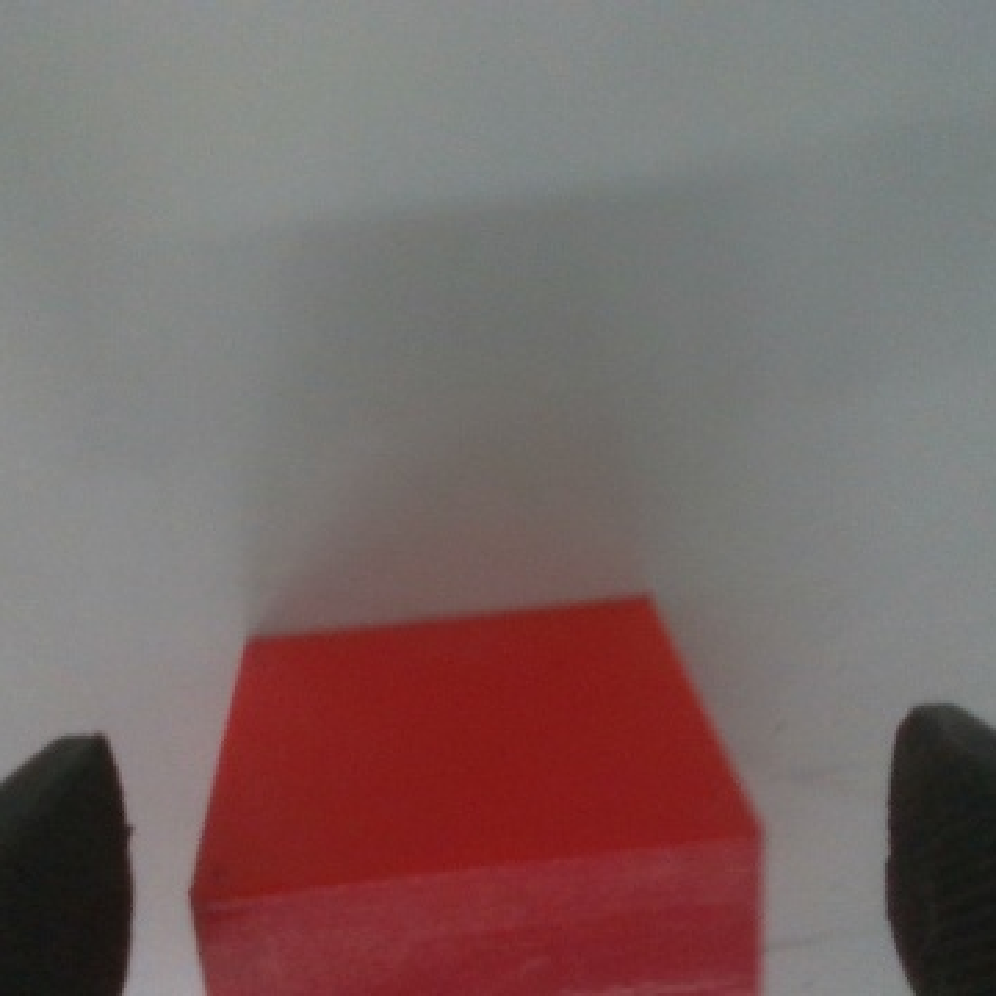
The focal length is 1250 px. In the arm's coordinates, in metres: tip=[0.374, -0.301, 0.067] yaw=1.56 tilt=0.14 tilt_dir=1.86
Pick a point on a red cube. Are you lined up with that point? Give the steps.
Red cube: at (471, 764)
Where the gripper would land: (522, 825)
Offset right in the image ≈ -0.004 m
Offset up in the image ≈ 0.005 m
Image right, in the arm's axes = (cos(yaw), sin(yaw)) = (cos(1.56), sin(1.56)) = (0.011, 1.000)
Image up, in the arm's axes = (-sin(yaw), cos(yaw)) = (-1.000, 0.011)
Move = offset right × image right + offset up × image up = -0.004 × (0.011, 1.000) + 0.005 × (-1.000, 0.011) = (-0.005, -0.004) m
Goal = tip + move = (0.374, -0.301) + (-0.005, -0.004) = (0.369, -0.305) m
Distance to move = √((-0.005)² + (-0.004)²) = 0.006 m
Lined up (within 0.02 m)? 0.006 < 0.02, so yes
